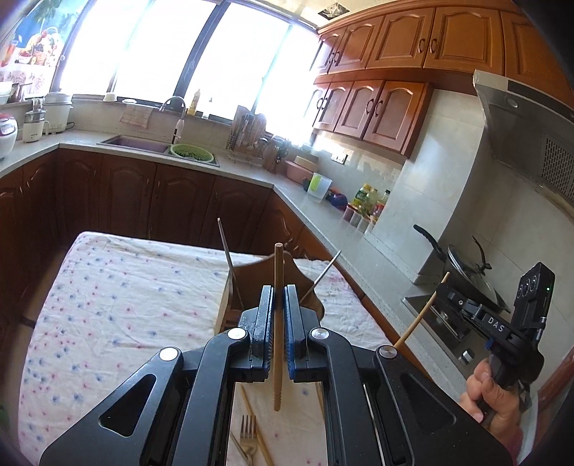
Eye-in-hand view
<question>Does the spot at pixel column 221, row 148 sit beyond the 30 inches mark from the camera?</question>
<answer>yes</answer>
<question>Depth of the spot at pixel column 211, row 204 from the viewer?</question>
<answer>129.0 centimeters</answer>
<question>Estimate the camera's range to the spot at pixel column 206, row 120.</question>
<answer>147.8 centimeters</answer>
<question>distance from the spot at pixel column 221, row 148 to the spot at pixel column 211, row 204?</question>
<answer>59.3 centimeters</answer>
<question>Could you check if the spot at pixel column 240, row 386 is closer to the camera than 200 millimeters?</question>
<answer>no</answer>
